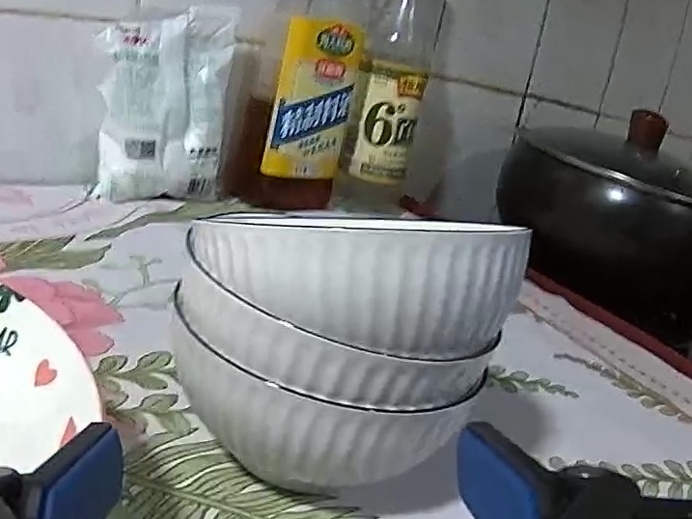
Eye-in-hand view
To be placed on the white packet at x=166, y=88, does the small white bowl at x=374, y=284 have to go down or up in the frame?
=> up
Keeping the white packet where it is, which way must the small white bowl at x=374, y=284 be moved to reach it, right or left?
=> left
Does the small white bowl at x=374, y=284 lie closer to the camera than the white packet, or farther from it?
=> closer
